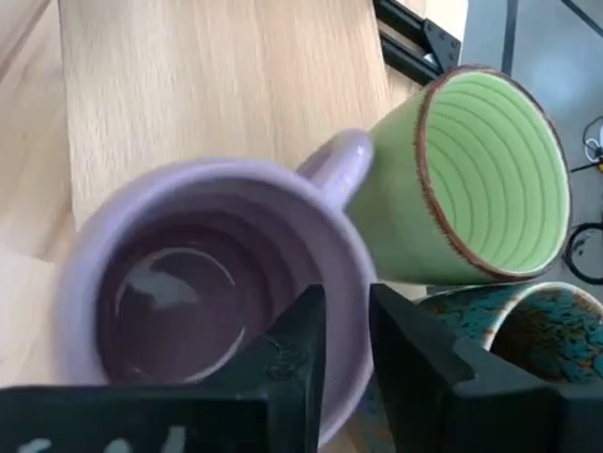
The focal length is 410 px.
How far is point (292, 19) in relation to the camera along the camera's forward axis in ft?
0.84

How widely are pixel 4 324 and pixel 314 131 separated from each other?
25.1 cm

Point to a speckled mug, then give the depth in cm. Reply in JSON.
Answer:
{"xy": [542, 334], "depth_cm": 17.4}

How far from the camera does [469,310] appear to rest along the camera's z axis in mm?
140

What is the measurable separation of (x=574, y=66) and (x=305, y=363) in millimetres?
2888

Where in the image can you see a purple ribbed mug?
(202, 290)

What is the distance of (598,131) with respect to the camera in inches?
88.78

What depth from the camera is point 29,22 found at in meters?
0.33

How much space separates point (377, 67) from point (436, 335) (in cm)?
24.6

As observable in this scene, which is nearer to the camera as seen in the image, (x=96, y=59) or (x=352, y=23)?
(x=96, y=59)

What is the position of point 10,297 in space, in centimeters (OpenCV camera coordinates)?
(-20.5, 5.0, 28.9)

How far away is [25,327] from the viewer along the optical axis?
0.29 meters

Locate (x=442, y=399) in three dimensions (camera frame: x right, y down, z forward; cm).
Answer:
(2.3, 2.8, 6.4)

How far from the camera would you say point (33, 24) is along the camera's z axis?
1.086ft

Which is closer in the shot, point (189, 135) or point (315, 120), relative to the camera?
point (189, 135)

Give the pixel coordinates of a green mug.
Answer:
(479, 176)

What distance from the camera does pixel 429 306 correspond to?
0.540 ft

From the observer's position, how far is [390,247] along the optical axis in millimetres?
167

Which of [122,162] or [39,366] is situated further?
[39,366]

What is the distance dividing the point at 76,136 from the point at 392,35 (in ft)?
1.33
